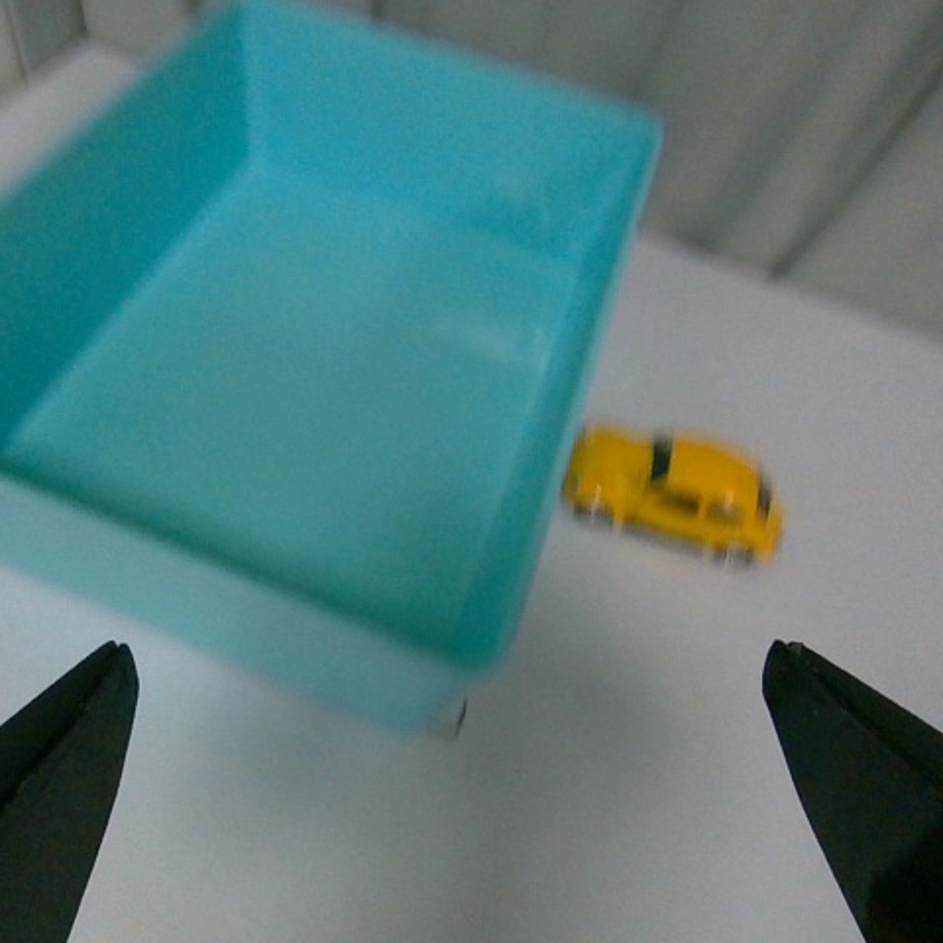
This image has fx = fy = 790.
**Looking at the image, is the toy situated on the gripper's left or right?**
I'd say right.

**Along the approach axis, how far is the toy ahead of the jaws? Roughly is fine.**
Approx. 23 cm.

